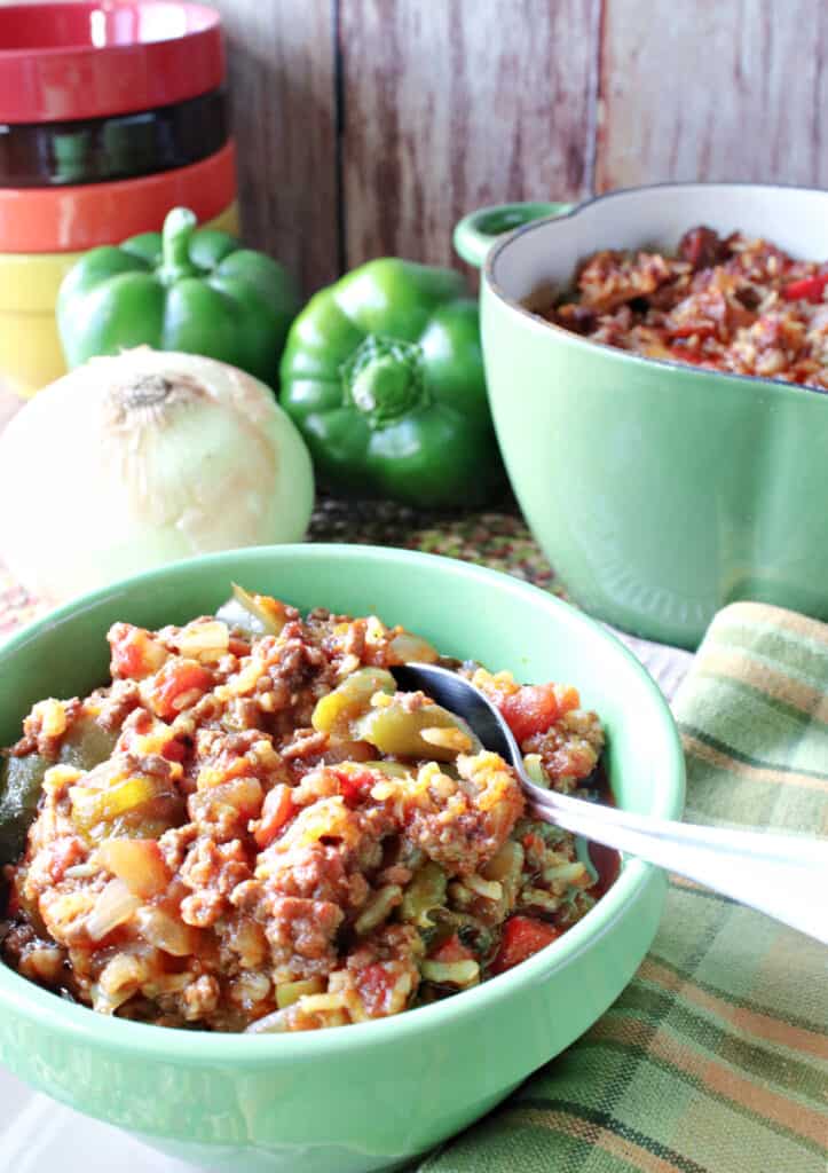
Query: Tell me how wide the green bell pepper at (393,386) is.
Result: Just about 9.2 centimeters.
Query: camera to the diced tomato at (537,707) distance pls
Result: Maybe 53.6 centimeters.
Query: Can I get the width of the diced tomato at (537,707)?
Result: roughly 1.3 centimeters
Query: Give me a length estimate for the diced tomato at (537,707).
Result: 2.0 centimeters.
